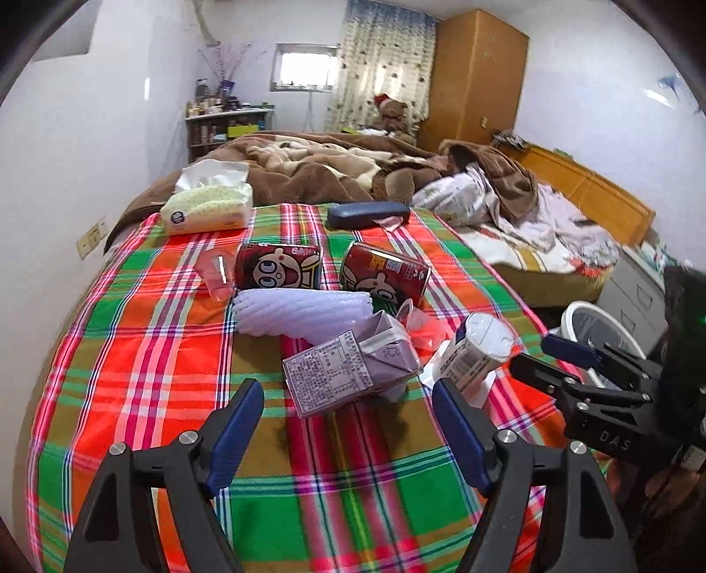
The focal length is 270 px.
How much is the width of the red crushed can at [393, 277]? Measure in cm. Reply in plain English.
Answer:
The estimated width of the red crushed can at [393, 277] is 5 centimetres.
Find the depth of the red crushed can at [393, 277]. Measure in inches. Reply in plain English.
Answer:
Looking through the camera, the red crushed can at [393, 277] is about 10 inches away.
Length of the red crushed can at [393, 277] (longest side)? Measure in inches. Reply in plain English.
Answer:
The overall length of the red crushed can at [393, 277] works out to 3 inches.
